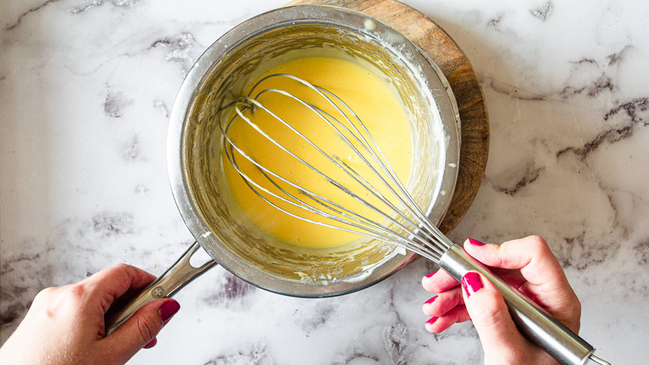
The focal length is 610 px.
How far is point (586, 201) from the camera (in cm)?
44.4
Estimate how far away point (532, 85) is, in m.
0.439
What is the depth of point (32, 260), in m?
0.456
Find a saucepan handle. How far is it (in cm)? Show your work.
Location: (158, 288)
Edge pixels: (106, 325), (212, 260)
Size in the image = √((212 - 106)² + (325 - 260)²) = 124 px
Real size ≈ 7.6 cm
Distance = focal length · real size / size in the image = 610 · 7.6 / 124 = 37.4 cm
